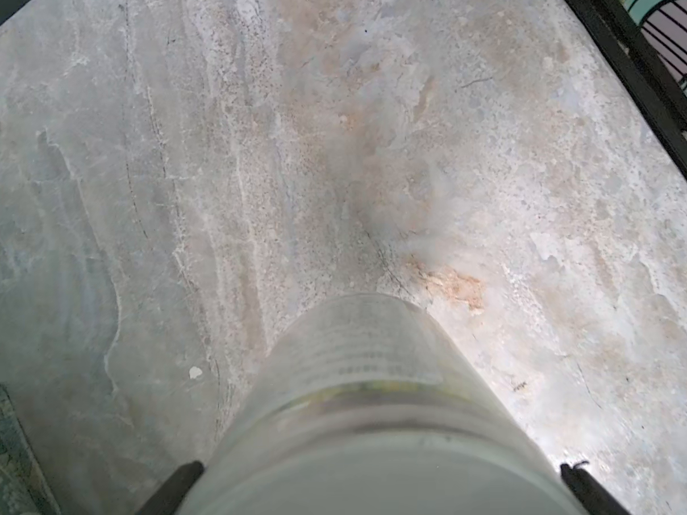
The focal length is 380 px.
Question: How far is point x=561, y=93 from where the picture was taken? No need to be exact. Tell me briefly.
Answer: Depth: 0.22 metres.

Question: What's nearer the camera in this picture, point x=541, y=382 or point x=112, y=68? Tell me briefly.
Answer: Point x=541, y=382, I think.

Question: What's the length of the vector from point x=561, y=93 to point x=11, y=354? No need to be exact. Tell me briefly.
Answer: It's about 0.38 metres.

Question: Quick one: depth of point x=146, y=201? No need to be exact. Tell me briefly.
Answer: It's 0.27 metres away.

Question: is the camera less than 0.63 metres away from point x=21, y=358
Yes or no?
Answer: yes

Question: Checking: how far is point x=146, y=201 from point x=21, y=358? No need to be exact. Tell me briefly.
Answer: It's about 0.13 metres.

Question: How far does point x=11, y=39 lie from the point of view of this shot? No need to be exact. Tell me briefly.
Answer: About 0.29 metres from the camera.

